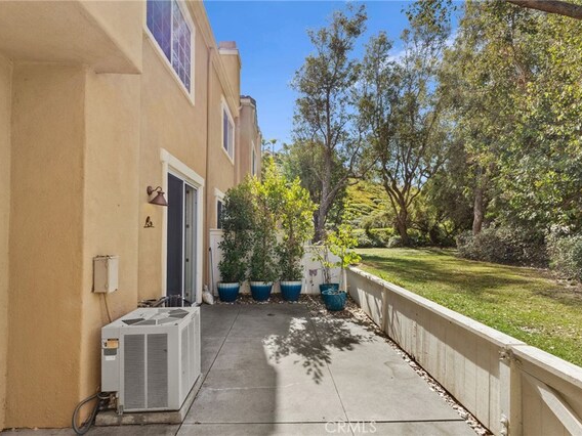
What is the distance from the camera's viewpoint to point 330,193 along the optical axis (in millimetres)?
18266

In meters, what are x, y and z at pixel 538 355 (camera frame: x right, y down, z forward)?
(1.86, 1.04, 2.48)

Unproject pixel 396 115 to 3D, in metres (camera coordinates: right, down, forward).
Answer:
(6.01, -5.91, 18.73)

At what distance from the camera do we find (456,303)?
6.90 meters

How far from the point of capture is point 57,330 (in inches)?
112

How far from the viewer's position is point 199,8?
22.0 feet

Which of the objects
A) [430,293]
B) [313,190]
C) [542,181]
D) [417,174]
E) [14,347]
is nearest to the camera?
[14,347]

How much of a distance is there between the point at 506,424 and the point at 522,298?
21.9ft

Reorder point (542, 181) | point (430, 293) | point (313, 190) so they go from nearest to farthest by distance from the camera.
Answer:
point (430, 293)
point (542, 181)
point (313, 190)

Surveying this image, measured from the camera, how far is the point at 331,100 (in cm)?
1733

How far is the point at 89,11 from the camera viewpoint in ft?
7.51

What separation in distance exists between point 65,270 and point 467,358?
3.93 meters

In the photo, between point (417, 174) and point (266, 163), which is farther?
point (417, 174)

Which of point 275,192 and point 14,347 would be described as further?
point 275,192

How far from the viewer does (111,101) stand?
3.39 m

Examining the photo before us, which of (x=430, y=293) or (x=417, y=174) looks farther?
(x=417, y=174)

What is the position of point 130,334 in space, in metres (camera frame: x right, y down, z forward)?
(-1.48, 1.07, 2.96)

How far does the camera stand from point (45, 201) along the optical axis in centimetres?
286

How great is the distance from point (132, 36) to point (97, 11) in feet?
2.26

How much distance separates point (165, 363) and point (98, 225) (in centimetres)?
146

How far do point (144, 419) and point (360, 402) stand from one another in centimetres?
213

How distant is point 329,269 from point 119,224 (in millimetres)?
5970

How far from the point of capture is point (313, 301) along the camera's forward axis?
26.7 feet
